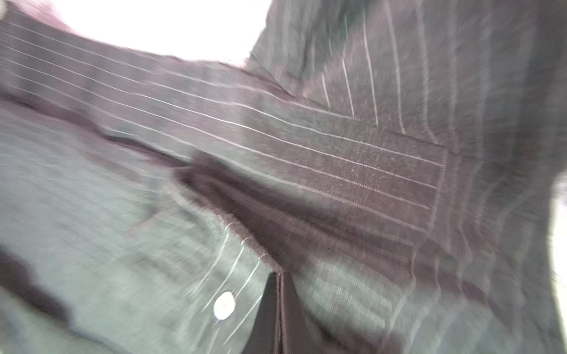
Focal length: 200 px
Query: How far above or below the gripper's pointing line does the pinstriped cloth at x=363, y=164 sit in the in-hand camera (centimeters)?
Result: 3.2 cm up
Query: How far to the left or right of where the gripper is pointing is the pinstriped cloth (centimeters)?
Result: 5.7 cm to the right
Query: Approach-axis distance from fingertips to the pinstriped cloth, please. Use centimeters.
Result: 5.9 cm
